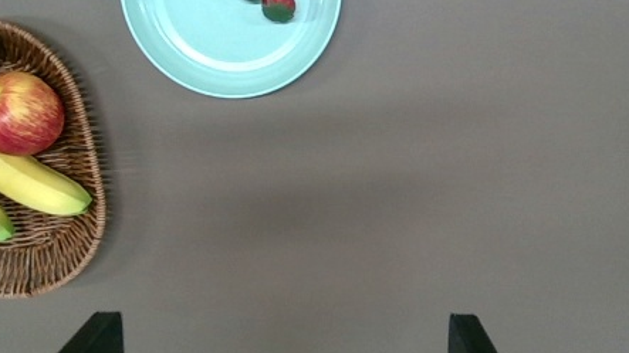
From the hand's current position, the plate @ (183, 13) is to the left.
To line the gripper up with the plate @ (183, 13) in its own frame, it must move 12.9 cm up.
Along the gripper's pointing direction, the plate @ (183, 13) lies ahead of the fingertips by 36.3 cm.
